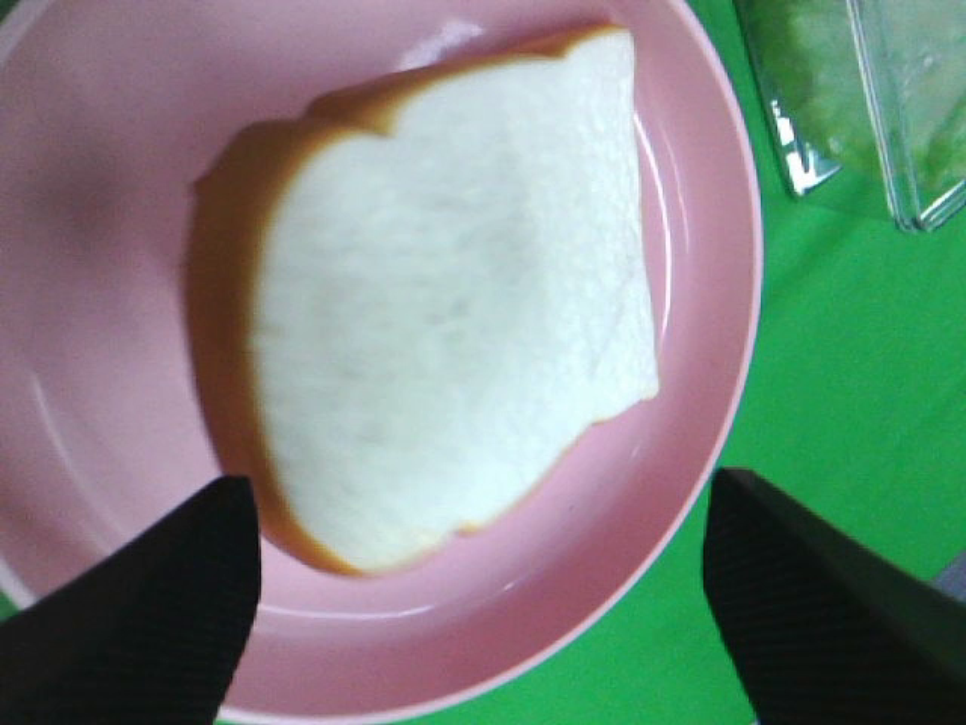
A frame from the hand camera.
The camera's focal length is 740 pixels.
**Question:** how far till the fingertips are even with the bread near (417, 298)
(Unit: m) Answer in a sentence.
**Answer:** Depth-wise, along the approach, the bread near (417, 298) lies in front of the fingers by 0.061 m.

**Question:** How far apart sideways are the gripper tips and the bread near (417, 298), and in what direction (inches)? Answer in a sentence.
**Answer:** To line the gripper up with the bread near (417, 298), it needs to move 0.5 in to the left.

